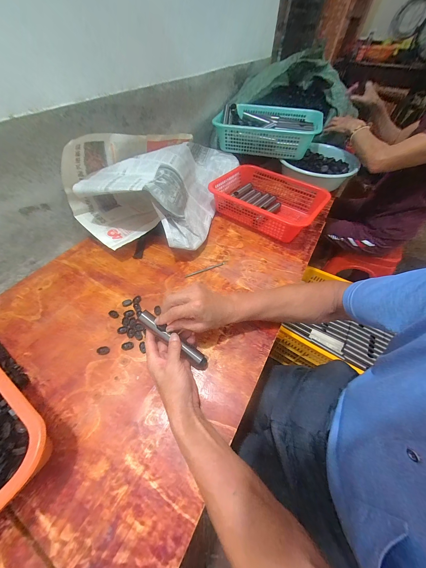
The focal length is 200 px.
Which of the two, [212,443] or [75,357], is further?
[75,357]

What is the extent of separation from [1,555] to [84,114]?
756 mm

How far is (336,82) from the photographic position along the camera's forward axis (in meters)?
0.749

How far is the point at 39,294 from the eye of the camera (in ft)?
1.568

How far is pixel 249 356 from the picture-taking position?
40.1cm

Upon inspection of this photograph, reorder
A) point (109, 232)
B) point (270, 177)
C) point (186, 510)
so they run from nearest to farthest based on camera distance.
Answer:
point (186, 510)
point (109, 232)
point (270, 177)

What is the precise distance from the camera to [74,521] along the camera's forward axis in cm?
26.2

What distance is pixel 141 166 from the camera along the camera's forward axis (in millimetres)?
545

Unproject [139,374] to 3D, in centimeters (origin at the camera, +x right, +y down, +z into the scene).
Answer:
(-13.8, 16.8, 37.5)

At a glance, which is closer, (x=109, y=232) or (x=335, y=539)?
(x=335, y=539)

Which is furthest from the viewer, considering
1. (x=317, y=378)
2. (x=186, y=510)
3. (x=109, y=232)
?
(x=109, y=232)

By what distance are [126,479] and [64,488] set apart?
0.279 ft

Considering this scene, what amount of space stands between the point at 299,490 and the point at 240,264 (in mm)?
475

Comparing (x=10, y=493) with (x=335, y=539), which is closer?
(x=10, y=493)

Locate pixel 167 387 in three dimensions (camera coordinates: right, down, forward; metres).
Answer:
(-0.070, 0.160, 0.310)

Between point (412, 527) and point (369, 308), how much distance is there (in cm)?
23.7

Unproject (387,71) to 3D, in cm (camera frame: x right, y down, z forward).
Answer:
(74.4, -90.9, 85.8)

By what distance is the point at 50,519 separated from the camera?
0.263 m

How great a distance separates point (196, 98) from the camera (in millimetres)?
693

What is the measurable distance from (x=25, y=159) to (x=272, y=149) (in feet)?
2.314

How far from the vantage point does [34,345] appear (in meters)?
0.403

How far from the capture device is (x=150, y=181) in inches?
19.78

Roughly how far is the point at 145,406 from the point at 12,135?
0.558m
